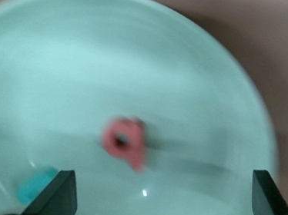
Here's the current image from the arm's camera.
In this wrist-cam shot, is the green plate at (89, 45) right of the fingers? no
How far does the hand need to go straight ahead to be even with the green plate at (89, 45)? I'd say 1.5cm.
